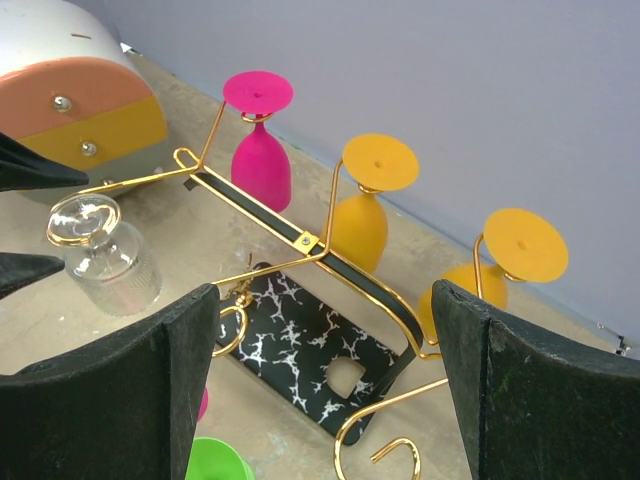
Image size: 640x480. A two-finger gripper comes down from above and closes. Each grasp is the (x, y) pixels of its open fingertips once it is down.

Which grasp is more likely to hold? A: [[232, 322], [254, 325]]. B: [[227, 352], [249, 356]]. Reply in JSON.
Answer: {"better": "A", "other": "finger_hits_object"}

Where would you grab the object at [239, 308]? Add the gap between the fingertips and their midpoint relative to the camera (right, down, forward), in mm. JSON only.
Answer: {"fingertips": [[232, 329], [254, 332]], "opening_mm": 31, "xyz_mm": [-116, 120, 546]}

